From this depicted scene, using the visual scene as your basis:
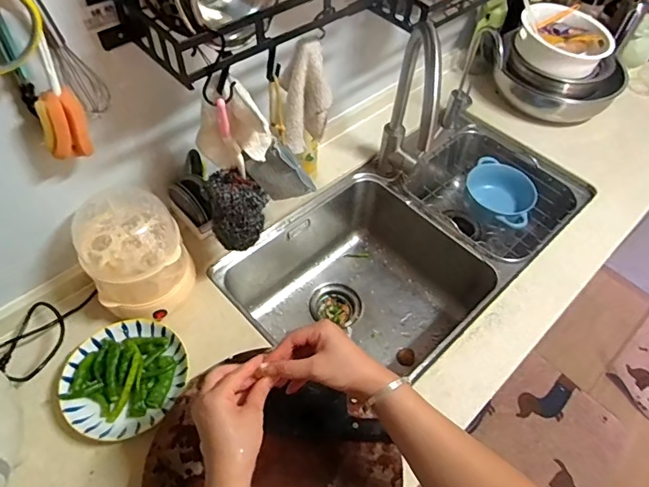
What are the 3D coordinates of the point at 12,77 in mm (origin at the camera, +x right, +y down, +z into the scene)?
(-351, -186, 521)

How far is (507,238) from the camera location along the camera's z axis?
105.6 cm

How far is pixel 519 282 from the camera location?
80.6 cm

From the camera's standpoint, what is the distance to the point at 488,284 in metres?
0.890

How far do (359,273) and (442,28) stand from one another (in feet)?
2.170

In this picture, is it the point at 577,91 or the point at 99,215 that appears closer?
the point at 99,215

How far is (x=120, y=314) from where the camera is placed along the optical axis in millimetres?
709

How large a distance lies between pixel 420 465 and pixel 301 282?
0.607 meters

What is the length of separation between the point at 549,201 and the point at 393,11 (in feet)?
1.745

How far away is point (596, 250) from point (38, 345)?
98.9 cm

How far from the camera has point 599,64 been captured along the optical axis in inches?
40.35

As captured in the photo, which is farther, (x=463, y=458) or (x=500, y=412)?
(x=500, y=412)

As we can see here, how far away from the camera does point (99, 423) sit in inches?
24.86

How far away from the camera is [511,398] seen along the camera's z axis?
1.500 metres

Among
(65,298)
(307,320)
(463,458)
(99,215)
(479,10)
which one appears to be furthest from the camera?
(479,10)

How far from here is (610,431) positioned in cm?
144.6

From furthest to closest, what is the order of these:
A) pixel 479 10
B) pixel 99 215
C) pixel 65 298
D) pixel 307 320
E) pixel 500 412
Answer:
pixel 500 412 → pixel 479 10 → pixel 307 320 → pixel 65 298 → pixel 99 215

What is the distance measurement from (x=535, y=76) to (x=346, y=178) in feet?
1.606

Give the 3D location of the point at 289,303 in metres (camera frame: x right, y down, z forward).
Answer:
(-0.077, 0.130, 1.008)

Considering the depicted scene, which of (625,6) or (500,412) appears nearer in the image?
(625,6)

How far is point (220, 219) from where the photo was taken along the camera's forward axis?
0.688m

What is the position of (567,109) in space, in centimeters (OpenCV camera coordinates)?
(55.2, -30.5, 104.7)

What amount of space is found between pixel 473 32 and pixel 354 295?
71.0cm
